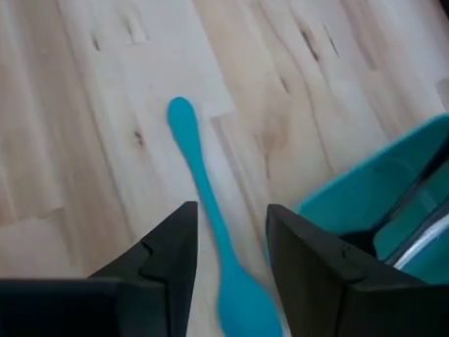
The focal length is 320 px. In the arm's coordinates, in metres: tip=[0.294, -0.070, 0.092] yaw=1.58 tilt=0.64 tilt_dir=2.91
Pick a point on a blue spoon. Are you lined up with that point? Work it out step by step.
Blue spoon: pixel (199, 180)
Spot straight below the gripper: (192, 230)
Error right in the image ≈ 0.004 m
Error up in the image ≈ 0.033 m
Image right, in the arm's axes = (cos(yaw), sin(yaw)) = (cos(1.58), sin(1.58)) = (-0.009, 1.000)
Image up, in the arm's axes = (-sin(yaw), cos(yaw)) = (-1.000, -0.009)
Move = error right * image right + error up * image up = 0.004 * (-0.009, 1.000) + 0.033 * (-1.000, -0.009) = (-0.033, 0.004) m
Goal = tip + move = (0.294, -0.070) + (-0.033, 0.004) = (0.261, -0.066) m
Length of the move = sqrt((-0.033)^2 + 0.004^2) = 0.033 m
Lined up (within 0.02 m)? 0.033 >= 0.02, so no
